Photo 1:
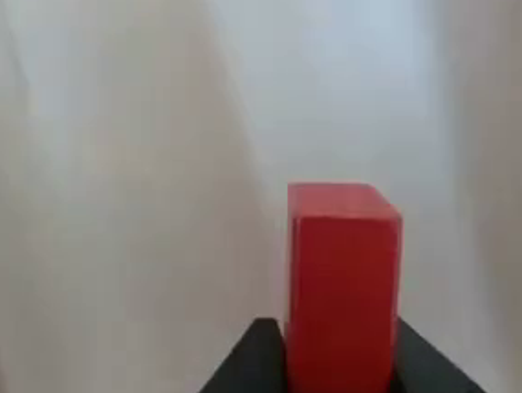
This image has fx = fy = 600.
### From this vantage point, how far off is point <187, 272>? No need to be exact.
14cm

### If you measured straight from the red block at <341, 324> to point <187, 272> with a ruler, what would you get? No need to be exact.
7cm

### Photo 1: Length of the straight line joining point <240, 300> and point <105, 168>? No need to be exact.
4cm

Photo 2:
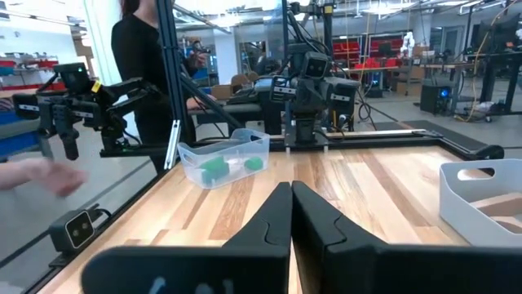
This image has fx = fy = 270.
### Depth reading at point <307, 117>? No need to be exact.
75cm

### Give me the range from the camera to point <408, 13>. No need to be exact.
434cm

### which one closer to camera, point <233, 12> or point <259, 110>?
point <259, 110>

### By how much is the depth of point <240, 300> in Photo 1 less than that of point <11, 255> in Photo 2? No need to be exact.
156cm

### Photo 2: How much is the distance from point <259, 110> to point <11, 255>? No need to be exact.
190cm

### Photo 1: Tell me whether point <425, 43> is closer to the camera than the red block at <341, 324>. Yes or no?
no

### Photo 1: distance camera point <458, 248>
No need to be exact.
14cm

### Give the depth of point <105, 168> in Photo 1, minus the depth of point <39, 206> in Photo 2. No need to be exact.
-218cm

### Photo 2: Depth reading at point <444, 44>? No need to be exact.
433cm

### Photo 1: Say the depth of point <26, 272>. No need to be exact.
14cm

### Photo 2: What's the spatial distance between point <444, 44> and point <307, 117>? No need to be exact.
487cm

